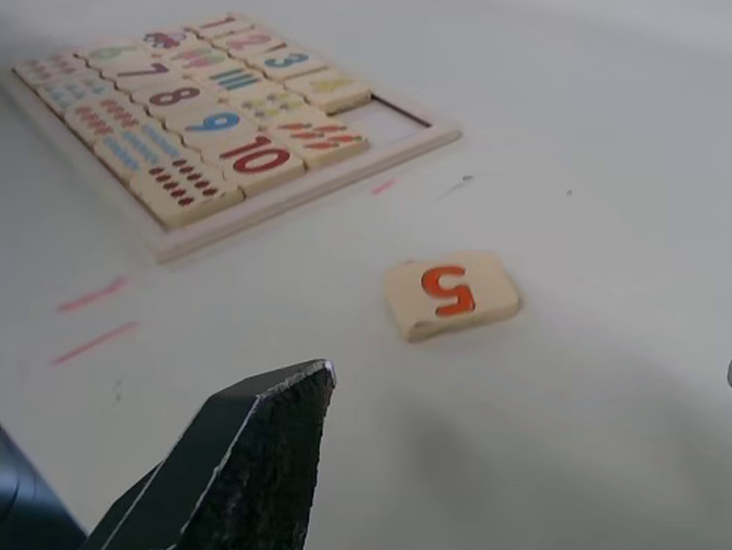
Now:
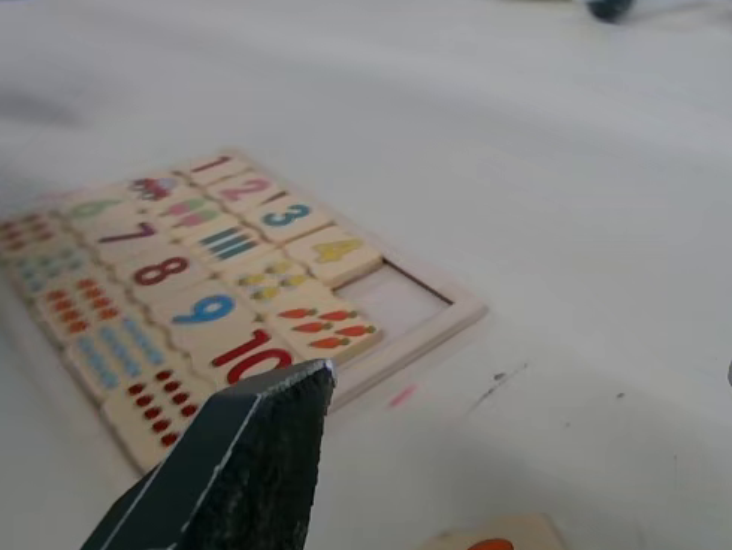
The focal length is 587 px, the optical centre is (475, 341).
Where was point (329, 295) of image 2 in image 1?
[323, 115]
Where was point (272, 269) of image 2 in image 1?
[273, 97]
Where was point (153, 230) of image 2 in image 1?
[165, 69]
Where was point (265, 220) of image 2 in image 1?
[267, 63]
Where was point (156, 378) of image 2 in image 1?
[172, 164]
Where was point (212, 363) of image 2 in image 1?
[221, 156]
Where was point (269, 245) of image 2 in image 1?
[270, 81]
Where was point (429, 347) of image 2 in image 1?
[408, 154]
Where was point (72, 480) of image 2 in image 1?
[105, 228]
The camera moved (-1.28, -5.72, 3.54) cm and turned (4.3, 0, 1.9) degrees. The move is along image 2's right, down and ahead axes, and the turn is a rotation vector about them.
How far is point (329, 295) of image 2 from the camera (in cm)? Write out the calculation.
Match in image 1: (323, 115)
Lens distortion: small
Corrected for the turn = (323, 115) rotated by (-4.3, 0, -1.9) degrees = (320, 169)
Shift in y = 169 − 295 = -126 px
Pixels from centre = 169 − 341 = -172 px
Depth = (focal length × move down − pixels from centre × move ahead) / shift = (587 × (-5.72) − (-172) × 3.54) / (-126) = (-3357.64 − (-608.88)) / (-126) = -2748.76 / (-126) = 21.8 cm
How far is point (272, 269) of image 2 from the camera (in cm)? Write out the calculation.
Match in image 1: (273, 97)
Lens distortion: small
Corrected for the turn = (273, 97) rotated by (-4.3, 0, -1.9) degrees = (271, 154)
Shift in y = 154 − 269 = -115 px
Pixels from centre = 154 − 341 = -187 px
Depth = (focal length × move down − pixels from centre × move ahead) / shift = (587 × (-5.72) − (-187) × 3.54) / (-115) = (-3357.64 − (-661.98)) / (-115) = -2695.66 / (-115) = 23.4 cm
